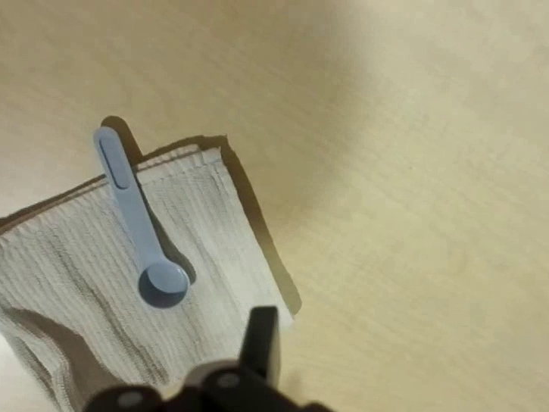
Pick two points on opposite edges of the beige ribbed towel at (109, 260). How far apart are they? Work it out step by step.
Physical size ≈ 18.4 cm
Opposite edges: (78, 188), (163, 385)
Size in pixels = √((163 − 78)² + (385 − 188)²) = 215 px
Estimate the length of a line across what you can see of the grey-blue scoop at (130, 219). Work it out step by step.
Physical size ≈ 13.6 cm
Opposite edges: (95, 147), (173, 305)
Size in pixels = √((173 − 95)² + (305 − 147)²) = 176 px
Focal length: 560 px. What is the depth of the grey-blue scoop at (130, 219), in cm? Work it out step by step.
Distance = focal length × physical size ÷ size in pixels = 560 × 13.6 ÷ 176 = 43.3 cm
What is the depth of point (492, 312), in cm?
55.8
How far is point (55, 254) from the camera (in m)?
0.43
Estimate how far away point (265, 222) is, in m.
0.47
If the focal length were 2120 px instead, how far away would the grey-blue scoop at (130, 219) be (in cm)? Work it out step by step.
Distance = focal length × physical size ÷ size in pixels = 2120 × 13.6 ÷ 176 = 163.8 cm
